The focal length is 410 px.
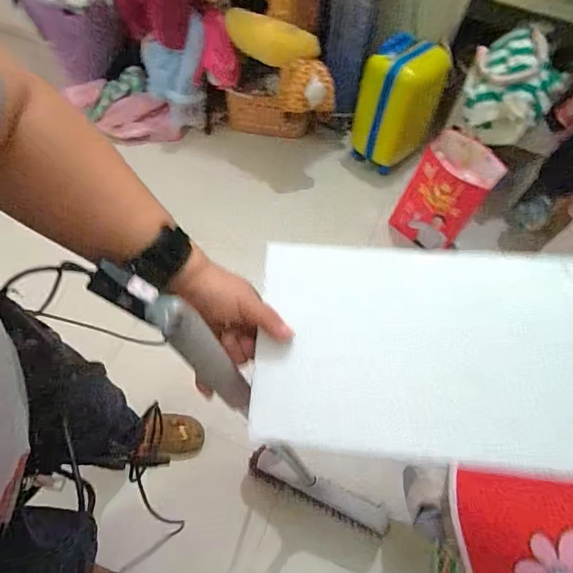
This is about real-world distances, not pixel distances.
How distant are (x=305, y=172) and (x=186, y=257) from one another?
1558mm

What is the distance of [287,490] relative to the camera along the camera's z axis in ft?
3.76

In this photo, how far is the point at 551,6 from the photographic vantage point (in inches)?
54.12

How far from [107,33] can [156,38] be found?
219mm

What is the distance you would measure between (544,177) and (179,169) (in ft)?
4.80

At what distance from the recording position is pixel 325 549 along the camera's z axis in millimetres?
1077

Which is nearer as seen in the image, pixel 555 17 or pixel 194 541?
pixel 194 541

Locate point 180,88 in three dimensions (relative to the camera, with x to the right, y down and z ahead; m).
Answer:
(-0.424, -0.793, 1.655)

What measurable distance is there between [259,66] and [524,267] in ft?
4.60

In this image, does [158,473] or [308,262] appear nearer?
[308,262]

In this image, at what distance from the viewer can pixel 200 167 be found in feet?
6.02

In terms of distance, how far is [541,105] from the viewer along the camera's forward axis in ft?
4.33

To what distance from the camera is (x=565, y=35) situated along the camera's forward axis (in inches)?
51.73

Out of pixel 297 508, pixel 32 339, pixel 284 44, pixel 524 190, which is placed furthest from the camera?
pixel 524 190

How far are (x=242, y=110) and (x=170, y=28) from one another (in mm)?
374

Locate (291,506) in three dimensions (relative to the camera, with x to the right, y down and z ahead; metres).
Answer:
(0.015, 0.601, 1.139)

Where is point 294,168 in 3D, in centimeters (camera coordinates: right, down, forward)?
(3.8, -52.8, 185.2)

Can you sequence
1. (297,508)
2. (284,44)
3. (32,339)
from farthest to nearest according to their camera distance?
(284,44)
(297,508)
(32,339)

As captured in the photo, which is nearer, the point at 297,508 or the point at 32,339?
the point at 32,339

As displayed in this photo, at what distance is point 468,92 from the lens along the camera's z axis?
1.42m

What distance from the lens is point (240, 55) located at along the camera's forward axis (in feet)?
4.92

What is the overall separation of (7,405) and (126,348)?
77.6cm

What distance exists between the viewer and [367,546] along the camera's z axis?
3.473 feet
